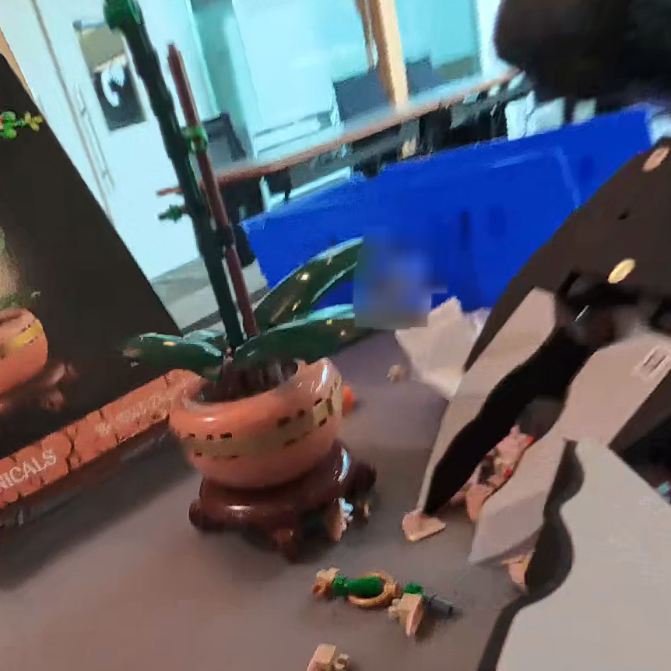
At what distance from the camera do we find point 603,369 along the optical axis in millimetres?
216

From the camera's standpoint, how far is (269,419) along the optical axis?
10.11 inches

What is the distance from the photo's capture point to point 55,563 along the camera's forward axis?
0.300 m

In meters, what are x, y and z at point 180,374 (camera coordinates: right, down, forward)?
(-0.100, 0.028, 0.390)

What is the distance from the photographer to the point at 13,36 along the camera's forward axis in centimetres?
475.4

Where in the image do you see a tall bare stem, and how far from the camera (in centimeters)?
(176,133), 24.0 centimeters

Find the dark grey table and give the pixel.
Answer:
(135, 643)

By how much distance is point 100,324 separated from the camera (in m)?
0.375

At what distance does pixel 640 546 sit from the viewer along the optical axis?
9.2cm

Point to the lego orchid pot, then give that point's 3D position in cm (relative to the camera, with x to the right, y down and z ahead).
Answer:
(257, 424), at (-3.4, 4.0, 25.6)

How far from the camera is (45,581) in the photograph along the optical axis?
28.5cm

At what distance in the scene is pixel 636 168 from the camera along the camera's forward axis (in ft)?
0.817

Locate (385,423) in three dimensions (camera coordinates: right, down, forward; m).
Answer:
(0.027, 0.058, 0.381)

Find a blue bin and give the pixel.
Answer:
[459,206]
